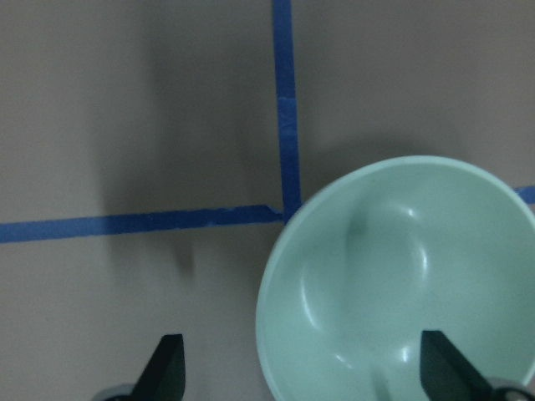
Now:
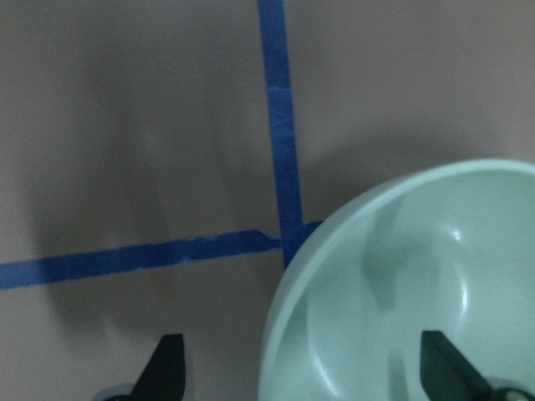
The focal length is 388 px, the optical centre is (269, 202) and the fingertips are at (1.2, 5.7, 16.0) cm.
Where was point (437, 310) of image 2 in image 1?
[403, 276]
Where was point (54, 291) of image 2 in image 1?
[114, 241]
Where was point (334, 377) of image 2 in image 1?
[321, 325]
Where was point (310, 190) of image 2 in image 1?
[307, 177]
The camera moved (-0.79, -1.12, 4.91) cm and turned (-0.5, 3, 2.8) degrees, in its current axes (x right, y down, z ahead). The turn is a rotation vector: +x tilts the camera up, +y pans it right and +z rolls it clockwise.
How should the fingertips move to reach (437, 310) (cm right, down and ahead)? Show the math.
In image 1: (403, 276)
Lens distortion: small
With the camera's turn undone = (403, 276) rotated by (0.5, -3, -2.8) degrees = (384, 265)
Disparity in x = 384 - 437 = -53 px
Pixels from centre = 384 - 269 = 115 px
Depth = (focal length × move right - pixels from centre × move ahead) / disparity = (388 × (-0.79) - 115 × 4.91) / (-53) = (-306.52 - 564.65) / (-53) = -871.17 / (-53) = 16.4 cm
Right of the camera = (x - centre x) × depth / focal length = (437 - 269) × 16.4 / 388 = 7.1 cm
Down from the camera = (y - centre y) × depth / focal length = (310 - 202) × 16.4 / 388 = 4.6 cm
From the fingertips = (right, down, depth) - fingertips = (7.1, 4.6, 16.4) - (1.2, 5.7, 16.0) = (5.9, -1.1, 0.4) cm
If I closed now, would that point be between the fingertips? no
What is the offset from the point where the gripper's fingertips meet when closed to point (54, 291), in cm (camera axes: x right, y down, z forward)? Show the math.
In image 1: (114, 241)
Lens distortion: small
With the camera's turn undone = (114, 241) rotated by (0.5, -3, -2.8) degrees = (92, 247)
Disparity in y = 247 - 291 = -44 px
Pixels from centre = 247 - 202 = 45 px
Depth = (focal length × move down - pixels from centre × move ahead) / disparity = (388 × (-1.12) - 45 × 4.91) / (-44) = (-434.56 - 220.95) / (-44) = -655.51 / (-44) = 14.9 cm
Right of the camera = (x - centre x) × depth / focal length = (54 - 269) × 14.9 / 388 = -8.3 cm
Down from the camera = (y - centre y) × depth / focal length = (291 - 202) × 14.9 / 388 = 3.4 cm
From the fingertips = (right, down, depth) - fingertips = (-8.3, 3.4, 14.9) - (1.2, 5.7, 16.0) = (-9.5, -2.3, -1.1) cm
If I closed now, would that point be between the fingertips? no
